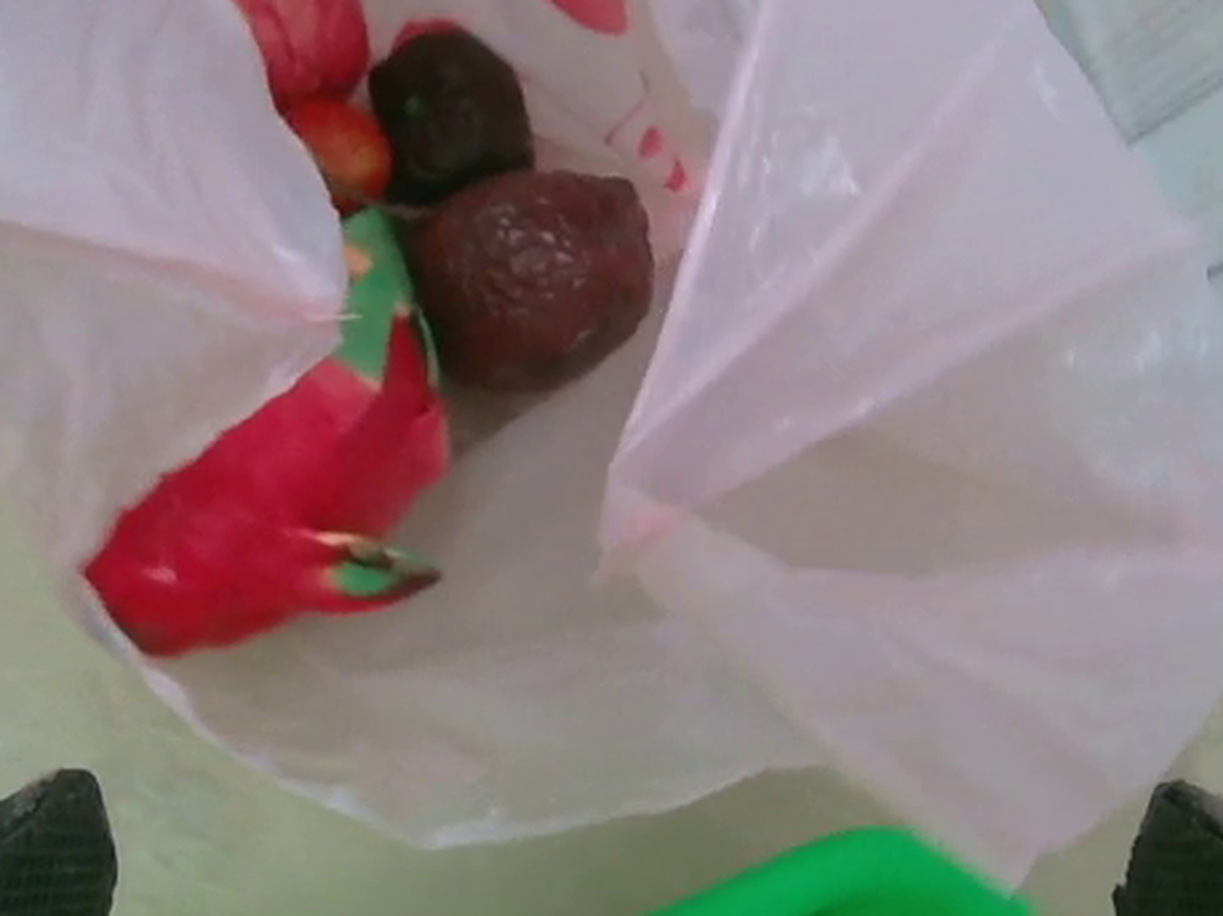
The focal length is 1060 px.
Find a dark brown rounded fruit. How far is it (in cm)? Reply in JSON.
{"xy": [444, 97], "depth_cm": 33.5}
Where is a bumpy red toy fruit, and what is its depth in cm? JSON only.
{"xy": [260, 535], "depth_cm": 25.0}
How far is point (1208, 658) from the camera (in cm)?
18.6
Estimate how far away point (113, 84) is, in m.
0.138
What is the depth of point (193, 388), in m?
0.149
